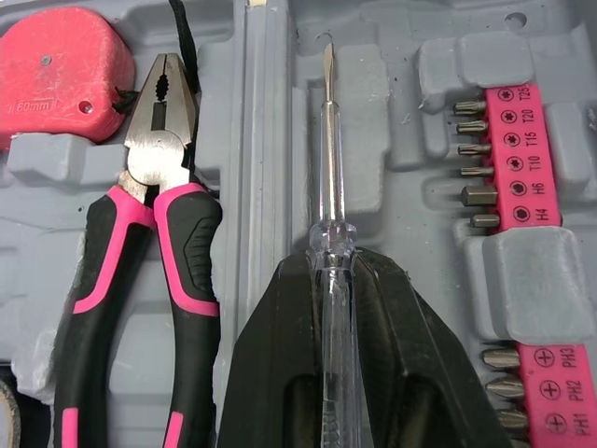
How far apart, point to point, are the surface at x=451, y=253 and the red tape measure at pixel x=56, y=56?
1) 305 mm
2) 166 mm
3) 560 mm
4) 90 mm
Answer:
2
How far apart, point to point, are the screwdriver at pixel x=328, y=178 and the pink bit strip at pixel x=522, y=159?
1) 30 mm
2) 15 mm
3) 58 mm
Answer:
3
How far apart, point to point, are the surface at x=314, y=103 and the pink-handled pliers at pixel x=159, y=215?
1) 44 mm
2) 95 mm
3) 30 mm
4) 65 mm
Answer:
4
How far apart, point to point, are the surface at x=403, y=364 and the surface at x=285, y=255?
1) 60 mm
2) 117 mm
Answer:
1
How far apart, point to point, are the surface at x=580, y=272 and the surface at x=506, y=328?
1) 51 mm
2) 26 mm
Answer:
2
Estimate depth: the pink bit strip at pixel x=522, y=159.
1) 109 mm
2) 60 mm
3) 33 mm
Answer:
1
